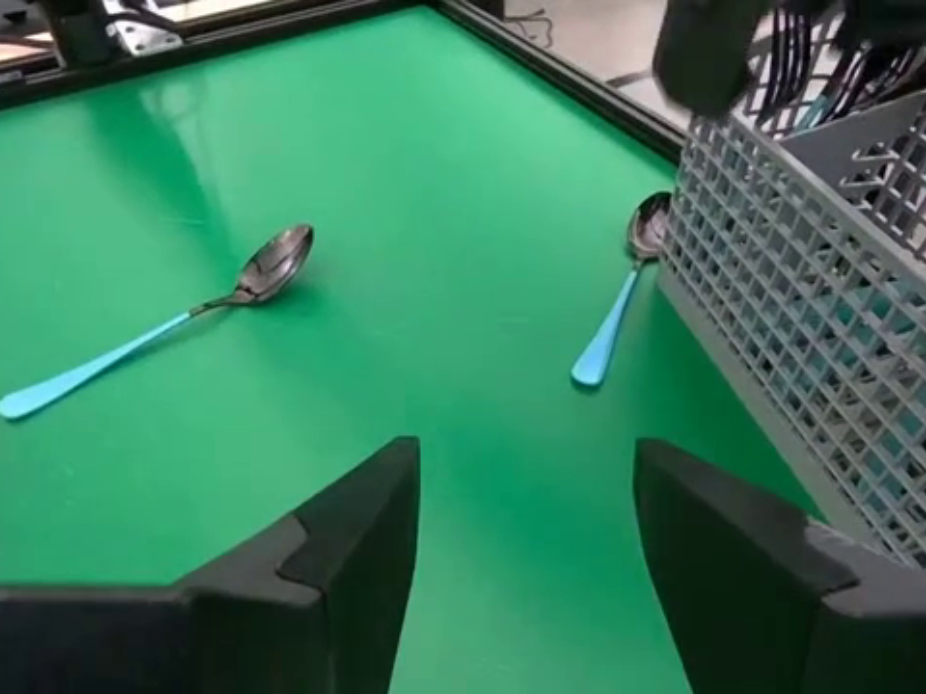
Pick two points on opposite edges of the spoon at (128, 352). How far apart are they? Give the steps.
Real size ≈ 18.8 cm
Edges: (19, 418), (311, 244)
Apparent size = √((311 - 19)² + (418 - 244)²) = 340 px
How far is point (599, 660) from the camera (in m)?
0.251
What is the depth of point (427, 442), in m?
0.323
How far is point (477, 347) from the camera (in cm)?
36.8
